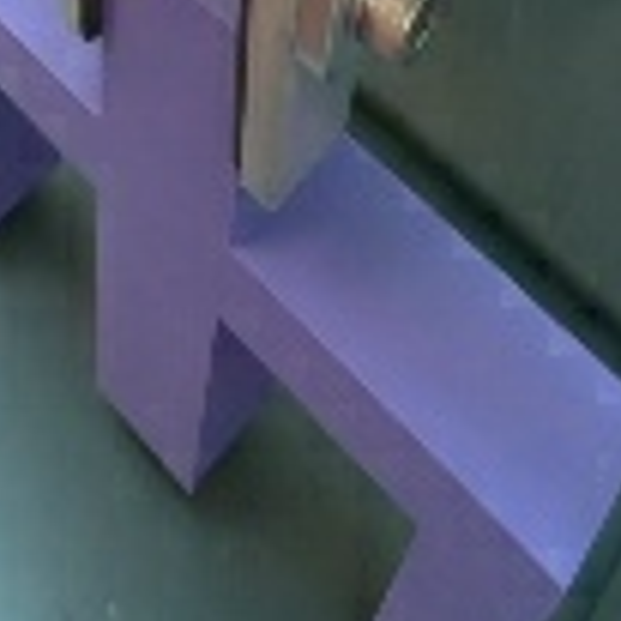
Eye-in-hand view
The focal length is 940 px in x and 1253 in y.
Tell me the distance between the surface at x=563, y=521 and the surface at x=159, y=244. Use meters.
0.075 meters
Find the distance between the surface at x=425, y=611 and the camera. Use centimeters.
16.9 centimeters
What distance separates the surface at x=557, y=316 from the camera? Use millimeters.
265 millimeters
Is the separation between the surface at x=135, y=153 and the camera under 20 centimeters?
Yes
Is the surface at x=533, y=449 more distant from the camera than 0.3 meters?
No
